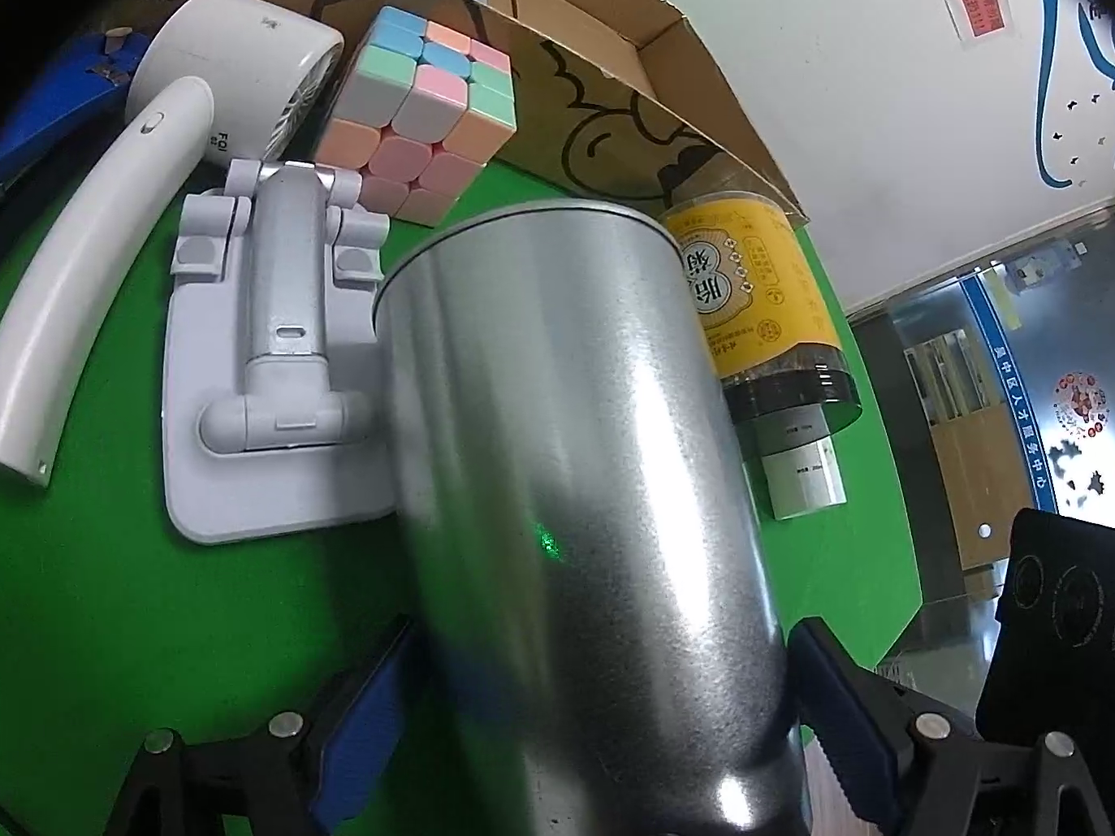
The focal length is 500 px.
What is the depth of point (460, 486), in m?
0.086
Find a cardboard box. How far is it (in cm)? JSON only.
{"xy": [650, 129], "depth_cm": 19.1}
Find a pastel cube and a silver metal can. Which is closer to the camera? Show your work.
Pastel cube: pixel (434, 103), depth ≈ 10.5 cm
Silver metal can: pixel (578, 514), depth ≈ 8.1 cm
Comparison: 8.1 < 10.5
Closer: silver metal can
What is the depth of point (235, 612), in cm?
9.3
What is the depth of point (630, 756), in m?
0.075
